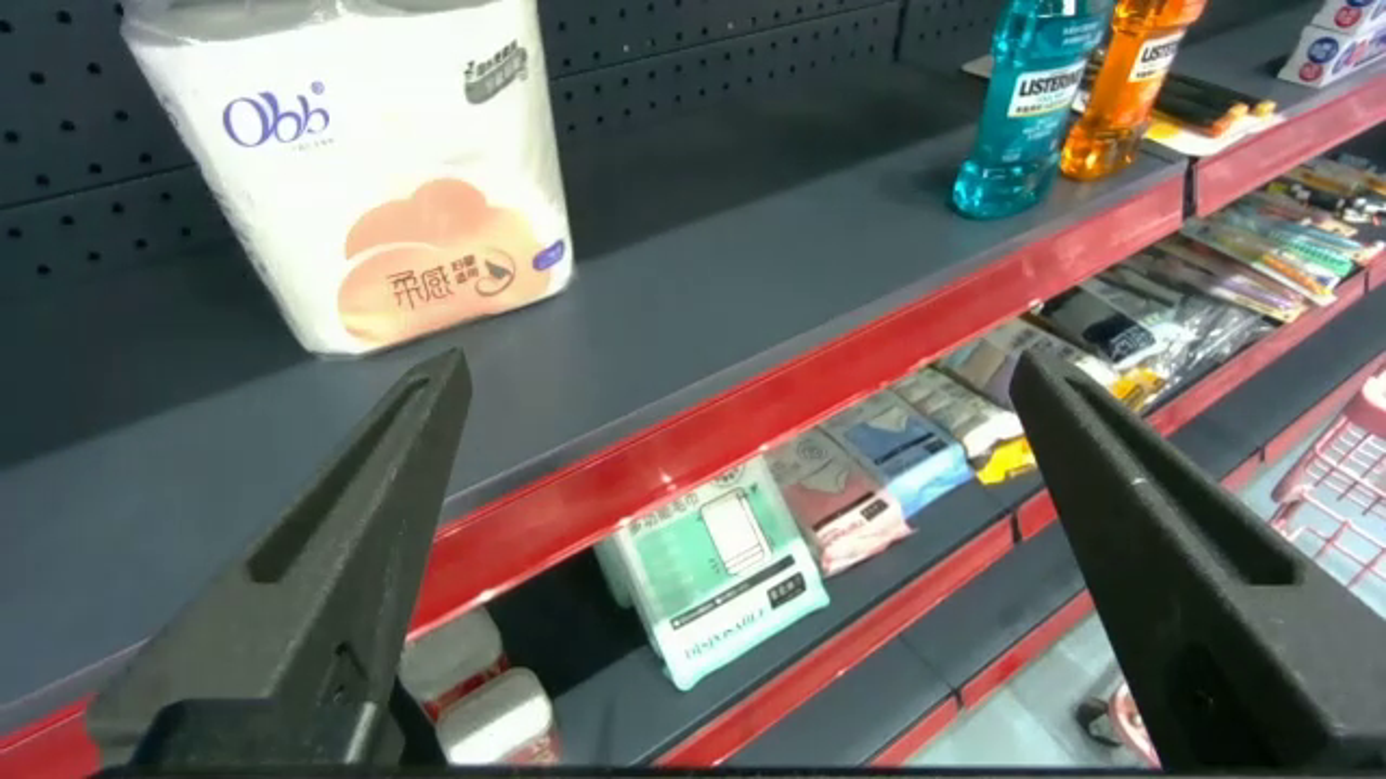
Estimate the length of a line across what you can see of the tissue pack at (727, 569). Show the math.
True size ≈ 18.0 cm
Endpoints: (640, 614), (798, 533)
Size in the image = √((798 − 640)² + (614 − 533)²) = 178 px
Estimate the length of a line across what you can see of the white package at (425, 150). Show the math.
True size ≈ 16.2 cm
Endpoints: (208, 183), (553, 132)
Size in the image = √((553 − 208)² + (183 − 132)²) = 349 px
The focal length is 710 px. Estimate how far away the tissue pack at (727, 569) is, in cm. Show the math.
Depth = focal length × true size ÷ size in the image = 710 × 18.0 ÷ 178 = 71.8 cm
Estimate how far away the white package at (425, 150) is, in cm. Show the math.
Depth = focal length × true size ÷ size in the image = 710 × 16.2 ÷ 349 = 33.0 cm
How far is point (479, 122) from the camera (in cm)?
34.0
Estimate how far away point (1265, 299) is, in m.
1.066
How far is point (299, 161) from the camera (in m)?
0.319
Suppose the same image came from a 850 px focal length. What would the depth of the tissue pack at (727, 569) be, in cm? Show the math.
Depth = focal length × true size ÷ size in the image = 850 × 18.0 ÷ 178 = 86.0 cm
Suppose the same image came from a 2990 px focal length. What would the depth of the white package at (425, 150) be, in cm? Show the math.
Depth = focal length × true size ÷ size in the image = 2990 × 16.2 ÷ 349 = 138.8 cm
